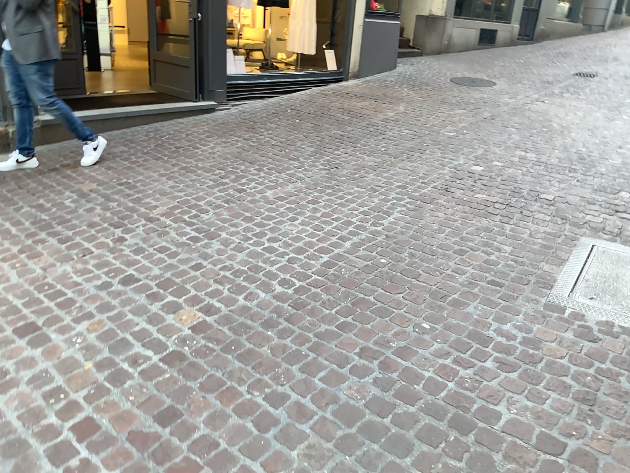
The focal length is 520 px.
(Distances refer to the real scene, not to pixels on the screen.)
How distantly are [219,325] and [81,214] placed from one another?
1670mm

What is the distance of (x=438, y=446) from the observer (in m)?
1.78

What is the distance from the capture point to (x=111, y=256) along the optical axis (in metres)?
2.99

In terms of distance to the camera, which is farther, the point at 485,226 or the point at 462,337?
the point at 485,226

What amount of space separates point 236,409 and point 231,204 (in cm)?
200

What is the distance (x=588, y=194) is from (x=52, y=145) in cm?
456

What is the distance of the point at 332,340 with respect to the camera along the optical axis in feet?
7.57

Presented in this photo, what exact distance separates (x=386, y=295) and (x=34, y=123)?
130 inches

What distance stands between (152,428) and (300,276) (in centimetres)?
120

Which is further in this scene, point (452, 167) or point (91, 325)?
point (452, 167)

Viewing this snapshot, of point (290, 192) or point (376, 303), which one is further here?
point (290, 192)

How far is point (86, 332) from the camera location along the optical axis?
7.66 ft

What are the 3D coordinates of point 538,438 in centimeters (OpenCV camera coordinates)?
(79, 69, 179)

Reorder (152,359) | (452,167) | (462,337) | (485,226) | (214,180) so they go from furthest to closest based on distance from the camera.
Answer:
1. (452,167)
2. (214,180)
3. (485,226)
4. (462,337)
5. (152,359)

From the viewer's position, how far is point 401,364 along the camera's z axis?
84.8 inches

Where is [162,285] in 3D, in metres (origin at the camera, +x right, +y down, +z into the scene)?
(-0.76, 0.25, 2.70)

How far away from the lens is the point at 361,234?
3322mm

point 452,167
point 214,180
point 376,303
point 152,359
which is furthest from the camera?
point 452,167

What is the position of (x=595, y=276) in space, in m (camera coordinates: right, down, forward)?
(1.57, 0.21, 2.87)

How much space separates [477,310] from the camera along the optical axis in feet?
8.28

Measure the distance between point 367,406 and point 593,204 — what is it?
276cm

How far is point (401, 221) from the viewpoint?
11.5ft

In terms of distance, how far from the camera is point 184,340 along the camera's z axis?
2289mm
